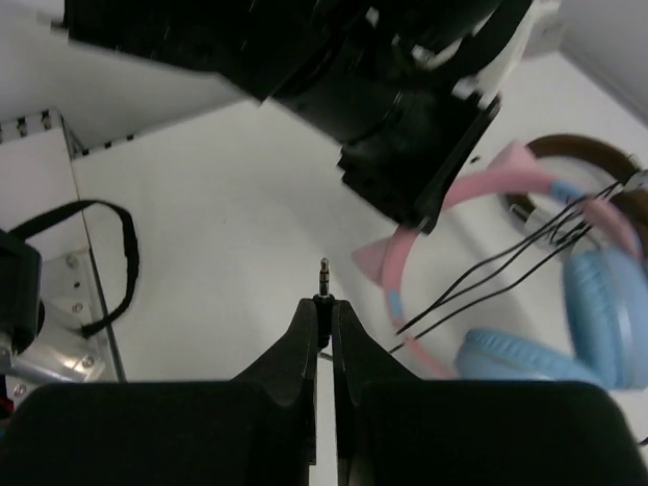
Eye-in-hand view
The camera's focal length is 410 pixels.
What's the distance from my viewpoint to point (63,64), in cm? Tell me briefly. Looks like 54 cm.
Judging from the image, how far is point (219,121) from point (109,180), in cm? Tell me briefly. Roughly 16 cm.
Which is the far one, point (543,369) or point (219,121)? Answer in a sentence. Point (219,121) is the farther one.
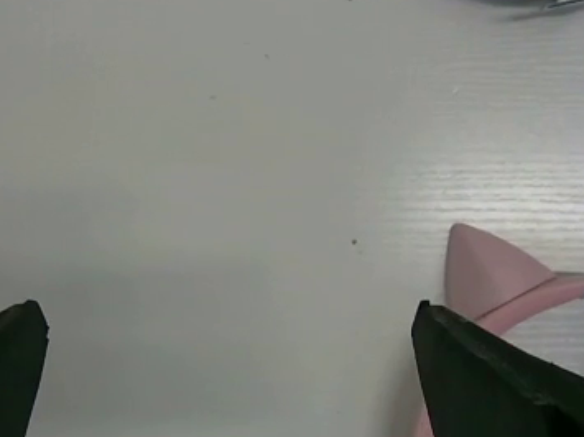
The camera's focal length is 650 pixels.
What's the distance from my viewpoint to point (435,396), in cm? Tell me briefly. Looks like 13 cm.
Judging from the image, how far is point (140,404) from point (33,51), in cm? Tell me briefly. Roughly 19 cm.
